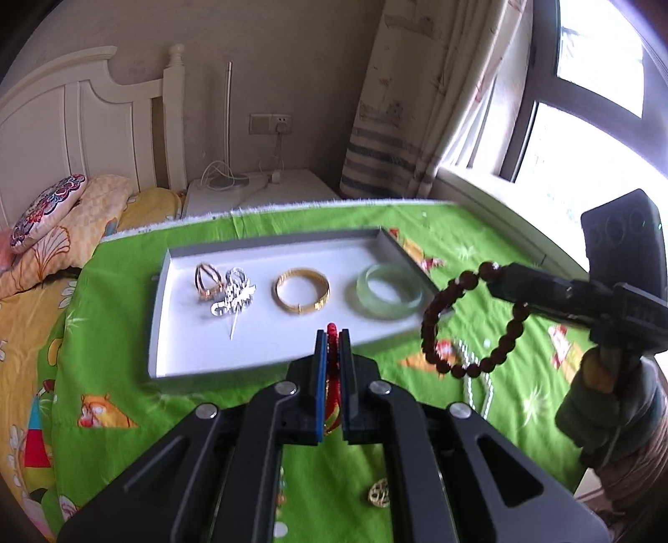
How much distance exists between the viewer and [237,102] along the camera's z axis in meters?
0.761

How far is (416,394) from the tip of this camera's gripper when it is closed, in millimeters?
128

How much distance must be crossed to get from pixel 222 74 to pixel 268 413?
1047 millimetres

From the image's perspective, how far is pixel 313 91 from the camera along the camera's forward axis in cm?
84.3

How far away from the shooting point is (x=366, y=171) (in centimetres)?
82.6

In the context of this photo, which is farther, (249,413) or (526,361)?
(526,361)

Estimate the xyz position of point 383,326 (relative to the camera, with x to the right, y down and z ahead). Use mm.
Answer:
(53, 53, 262)

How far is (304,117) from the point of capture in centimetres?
91.1

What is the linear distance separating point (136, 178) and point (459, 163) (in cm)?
117.6

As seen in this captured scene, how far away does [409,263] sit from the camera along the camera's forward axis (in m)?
0.317

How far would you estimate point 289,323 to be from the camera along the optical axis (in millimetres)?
248

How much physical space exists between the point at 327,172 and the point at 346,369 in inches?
45.13

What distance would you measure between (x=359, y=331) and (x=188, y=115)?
0.971m

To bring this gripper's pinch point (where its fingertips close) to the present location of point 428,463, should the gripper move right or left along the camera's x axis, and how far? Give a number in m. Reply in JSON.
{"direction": "right", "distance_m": 0.024}

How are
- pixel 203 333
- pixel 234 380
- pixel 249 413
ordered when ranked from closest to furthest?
pixel 249 413 < pixel 234 380 < pixel 203 333

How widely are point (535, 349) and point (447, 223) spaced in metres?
0.317

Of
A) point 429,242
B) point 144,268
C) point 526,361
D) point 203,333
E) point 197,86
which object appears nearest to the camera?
point 203,333

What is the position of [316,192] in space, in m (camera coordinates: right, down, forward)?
(-0.059, -0.291, 0.872)

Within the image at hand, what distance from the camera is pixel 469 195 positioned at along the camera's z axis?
594 mm

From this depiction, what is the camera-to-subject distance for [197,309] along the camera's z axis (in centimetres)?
23.8

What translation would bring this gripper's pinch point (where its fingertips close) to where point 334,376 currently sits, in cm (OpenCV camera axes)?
(0.1, 1.5, -1.1)

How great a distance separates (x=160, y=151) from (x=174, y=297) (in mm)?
831

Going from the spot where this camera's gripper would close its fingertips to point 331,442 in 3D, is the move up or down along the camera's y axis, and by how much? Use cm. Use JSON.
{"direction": "down", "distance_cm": 9.2}

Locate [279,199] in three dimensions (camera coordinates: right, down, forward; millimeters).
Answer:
(-169, -240, 785)

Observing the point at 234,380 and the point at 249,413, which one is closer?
the point at 249,413

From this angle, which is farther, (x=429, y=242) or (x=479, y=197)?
(x=479, y=197)

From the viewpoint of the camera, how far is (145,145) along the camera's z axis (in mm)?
676
